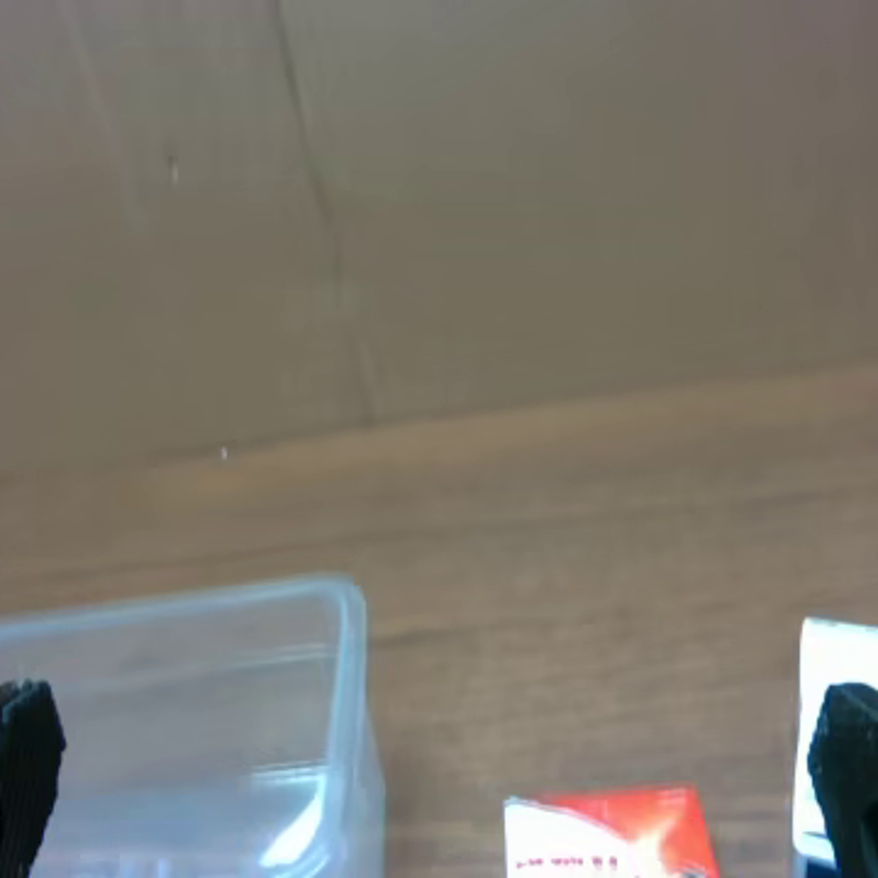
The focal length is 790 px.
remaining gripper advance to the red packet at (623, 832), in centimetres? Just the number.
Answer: 11.9
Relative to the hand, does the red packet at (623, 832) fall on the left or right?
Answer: right
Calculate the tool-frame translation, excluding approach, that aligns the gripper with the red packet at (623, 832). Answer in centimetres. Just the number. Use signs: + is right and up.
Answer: [6.8, -16.6]
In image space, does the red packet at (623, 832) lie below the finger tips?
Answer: yes
